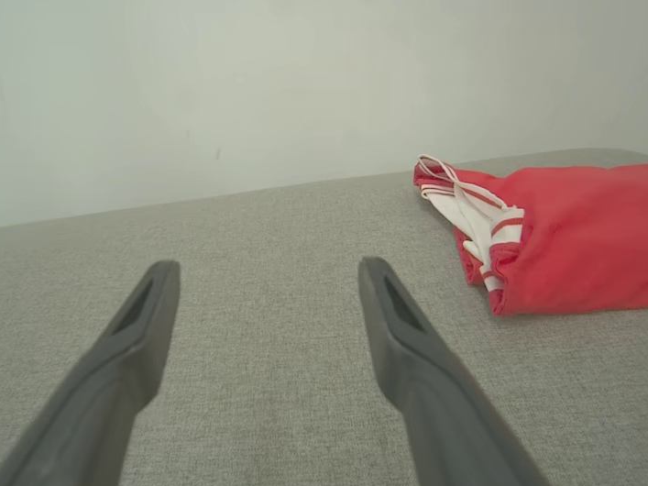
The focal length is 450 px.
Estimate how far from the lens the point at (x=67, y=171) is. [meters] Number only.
0.606
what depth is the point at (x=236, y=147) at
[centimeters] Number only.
60.3
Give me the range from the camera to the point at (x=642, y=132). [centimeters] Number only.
61.1
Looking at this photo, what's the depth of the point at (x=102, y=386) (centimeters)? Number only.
7.1
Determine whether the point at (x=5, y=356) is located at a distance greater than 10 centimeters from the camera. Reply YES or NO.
YES
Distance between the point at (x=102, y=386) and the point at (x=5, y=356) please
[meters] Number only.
0.253
